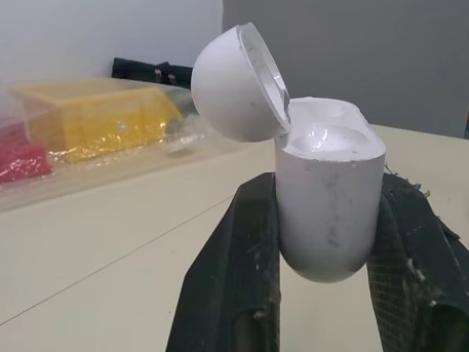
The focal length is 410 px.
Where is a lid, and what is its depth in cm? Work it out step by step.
Pixel: (237, 83)
Opposite edges: (215, 39), (260, 140)
Apparent size = sqrt((260 - 215)^2 + (140 - 39)^2) = 111 px
Actual size: about 2.1 cm
Depth = focal length * actual size / apparent size = 410 * 2.1 / 111 = 7.8 cm
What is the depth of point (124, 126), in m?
0.508
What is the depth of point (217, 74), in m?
0.072
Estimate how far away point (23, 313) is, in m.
0.243
